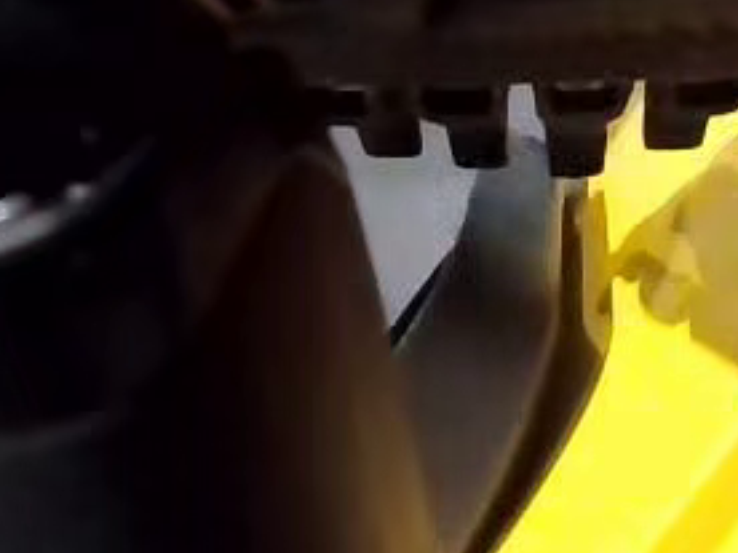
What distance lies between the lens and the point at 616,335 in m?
0.127

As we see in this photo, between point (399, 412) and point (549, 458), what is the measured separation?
0.190 feet

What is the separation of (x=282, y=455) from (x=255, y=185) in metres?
0.019

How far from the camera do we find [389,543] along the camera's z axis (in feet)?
0.228

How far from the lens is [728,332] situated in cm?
11.2

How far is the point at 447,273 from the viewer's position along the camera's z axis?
127 millimetres

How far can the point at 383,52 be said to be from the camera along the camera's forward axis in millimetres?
64

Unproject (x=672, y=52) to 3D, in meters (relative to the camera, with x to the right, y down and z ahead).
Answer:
(0.026, -0.019, 0.065)

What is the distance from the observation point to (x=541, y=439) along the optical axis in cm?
12.9

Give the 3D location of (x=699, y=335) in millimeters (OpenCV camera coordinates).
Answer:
(47, 8, 111)

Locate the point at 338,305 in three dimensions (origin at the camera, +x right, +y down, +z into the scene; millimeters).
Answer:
(-2, 2, 66)

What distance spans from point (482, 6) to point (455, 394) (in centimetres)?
7.5

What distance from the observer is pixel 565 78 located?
0.070 m

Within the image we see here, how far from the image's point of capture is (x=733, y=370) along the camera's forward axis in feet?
0.362

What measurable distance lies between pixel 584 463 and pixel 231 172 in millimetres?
86

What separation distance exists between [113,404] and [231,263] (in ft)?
0.039

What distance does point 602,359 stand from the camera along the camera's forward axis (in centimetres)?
12.7
